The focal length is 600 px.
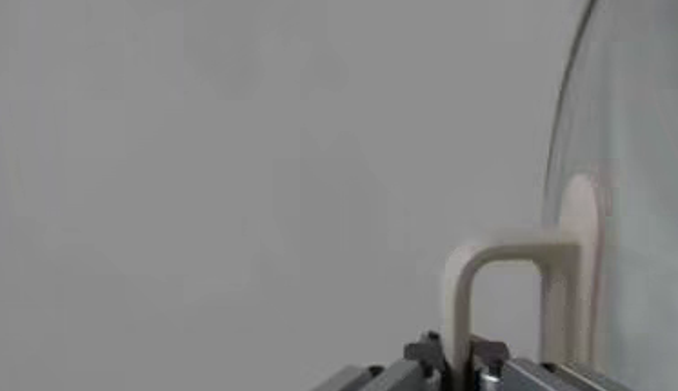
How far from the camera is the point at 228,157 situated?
0.629 m

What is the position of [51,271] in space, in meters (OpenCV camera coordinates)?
(-0.297, 0.080, 0.667)

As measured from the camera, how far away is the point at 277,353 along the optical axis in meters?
0.649

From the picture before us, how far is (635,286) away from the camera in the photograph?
1.674ft

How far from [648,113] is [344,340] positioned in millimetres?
376

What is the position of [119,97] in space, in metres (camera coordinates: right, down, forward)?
(-0.217, -0.098, 0.635)

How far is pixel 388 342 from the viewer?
0.631 m

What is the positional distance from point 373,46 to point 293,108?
0.331 feet

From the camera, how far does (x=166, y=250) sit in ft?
2.132

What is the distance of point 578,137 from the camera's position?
0.577m

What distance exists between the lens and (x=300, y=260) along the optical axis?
63.2 centimetres

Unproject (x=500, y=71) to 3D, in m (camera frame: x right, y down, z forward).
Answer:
(0.161, -0.122, 0.578)

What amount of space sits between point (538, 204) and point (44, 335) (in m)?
0.539

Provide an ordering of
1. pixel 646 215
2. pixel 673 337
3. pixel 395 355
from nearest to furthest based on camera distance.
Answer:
pixel 673 337 < pixel 646 215 < pixel 395 355

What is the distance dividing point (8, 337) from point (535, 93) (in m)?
0.607

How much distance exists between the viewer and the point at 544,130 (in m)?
0.579

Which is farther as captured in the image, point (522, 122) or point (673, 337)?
point (522, 122)

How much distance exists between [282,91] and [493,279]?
288 mm

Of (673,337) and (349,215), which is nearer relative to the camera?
(673,337)

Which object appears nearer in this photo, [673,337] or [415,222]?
[673,337]

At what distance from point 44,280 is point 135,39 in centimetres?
27.0

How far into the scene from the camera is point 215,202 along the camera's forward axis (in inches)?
25.05

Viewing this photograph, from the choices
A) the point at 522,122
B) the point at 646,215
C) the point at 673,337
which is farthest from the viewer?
the point at 522,122
